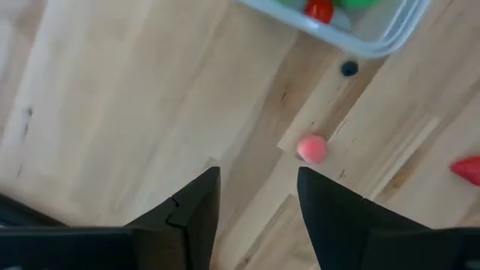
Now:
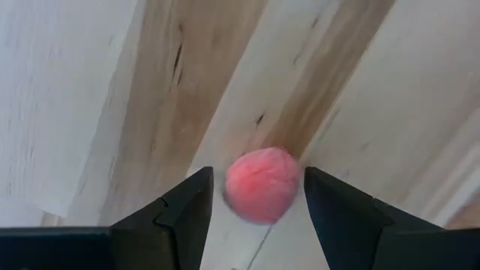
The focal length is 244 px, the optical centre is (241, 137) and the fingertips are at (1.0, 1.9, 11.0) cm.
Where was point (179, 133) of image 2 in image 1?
[278, 125]
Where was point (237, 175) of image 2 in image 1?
[303, 145]
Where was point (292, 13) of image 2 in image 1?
[329, 84]
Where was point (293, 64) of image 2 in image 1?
[328, 103]
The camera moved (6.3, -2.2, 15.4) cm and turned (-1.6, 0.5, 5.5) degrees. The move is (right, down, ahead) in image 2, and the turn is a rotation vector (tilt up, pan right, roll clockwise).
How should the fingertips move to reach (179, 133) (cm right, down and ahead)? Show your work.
Match in image 1: (278, 125)
Lens distortion: small
Without the rotation = (278, 125) rotated by (1.6, -0.5, -5.5) degrees = (274, 115)
Parallax in x = 274 − 179 = 95 px
Pixels from centre = 274 − 241 = 33 px
Depth = (focal length × move right − pixels from centre × move ahead) / parallax = (244 × 6.3 − 33 × 15.4) / 95 = (1537.2 − 508.2) / 95 = 1029 / 95 = 10.8 cm
Right of the camera = (x − centre x) × depth / focal length = (179 − 241) × 10.8 / 244 = -2.7 cm
Down from the camera = (y − centre y) × depth / focal length = (133 − 137) × 10.8 / 244 = -0.2 cm
From the fingertips = (right, down, depth) − fingertips = (-2.7, -0.2, 10.8) − (1.0, 1.9, 11.0) = (-3.7, -2.1, -0.2) cm
Would the fingertips close on that exact spot? no
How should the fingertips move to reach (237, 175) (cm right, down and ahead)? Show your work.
Match in image 1: (303, 145)
Lens distortion: small
Without the rotation = (303, 145) rotated by (1.6, -0.5, -5.5) degrees = (301, 132)
Parallax in x = 301 − 237 = 64 px
Pixels from centre = 301 − 241 = 60 px
Depth = (focal length × move right − pixels from centre × move ahead) / parallax = (244 × 6.3 − 60 × 15.4) / 64 = (1537.2 − 924) / 64 = 613.2 / 64 = 9.6 cm
Right of the camera = (x − centre x) × depth / focal length = (237 − 241) × 9.6 / 244 = -0.2 cm
Down from the camera = (y − centre y) × depth / focal length = (175 − 137) × 9.6 / 244 = 1.5 cm
From the fingertips = (right, down, depth) − fingertips = (-0.2, 1.5, 9.6) − (1.0, 1.9, 11.0) = (-1.2, -0.4, -1.4) cm
Would the fingertips close on that exact spot? yes
